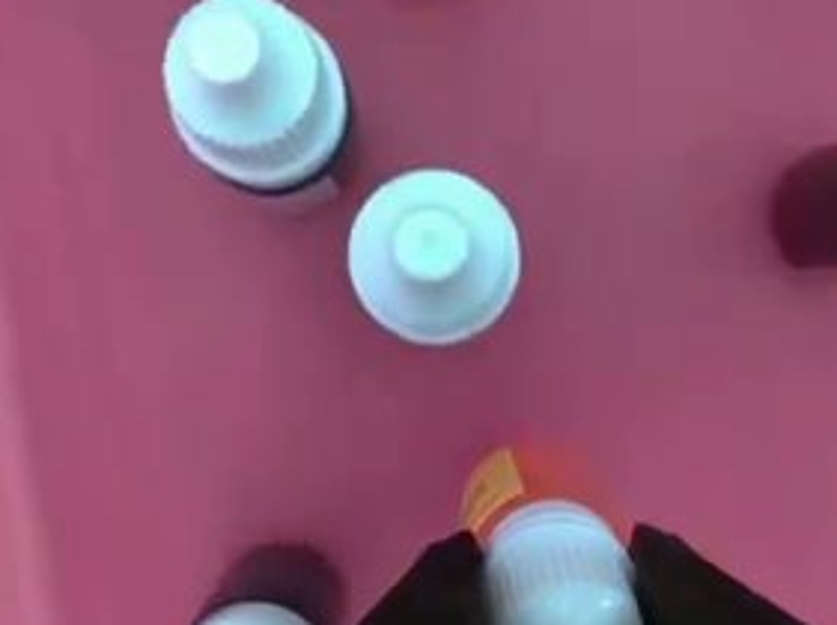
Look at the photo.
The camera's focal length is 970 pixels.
As far as I can tell, the white cap at pixel (x=436, y=239) is 85 mm from the camera.
The real width of the white cap at pixel (x=436, y=239) is roughly 16 mm.
